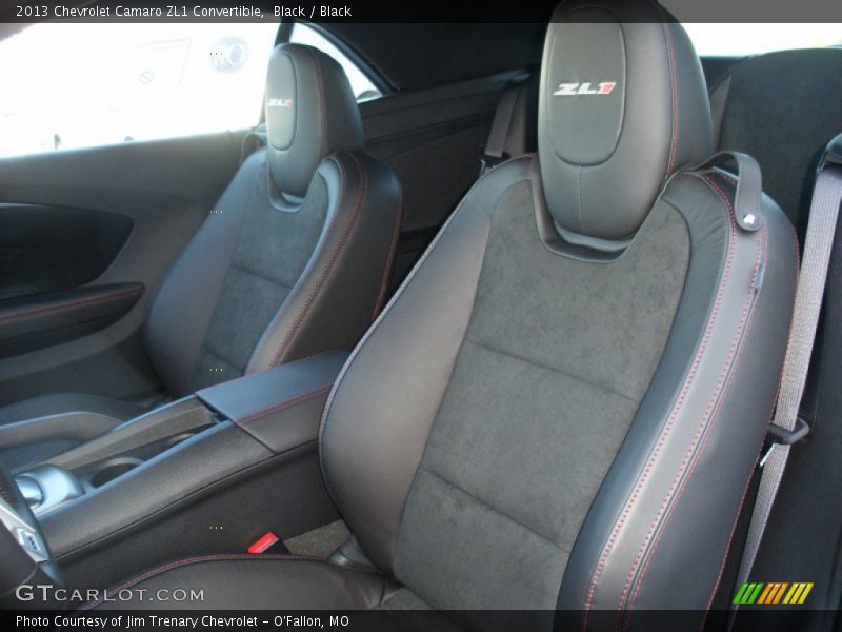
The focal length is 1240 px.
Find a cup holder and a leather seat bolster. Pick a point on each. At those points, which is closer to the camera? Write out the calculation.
Cup holder: at (113, 470), depth ≈ 183.7 cm
Leather seat bolster: at (688, 418), depth ≈ 133.9 cm
Compare the depths: 133.9 < 183.7
Closer: leather seat bolster
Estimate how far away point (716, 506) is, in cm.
136.6
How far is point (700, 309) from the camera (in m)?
1.370
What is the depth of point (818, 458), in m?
1.479
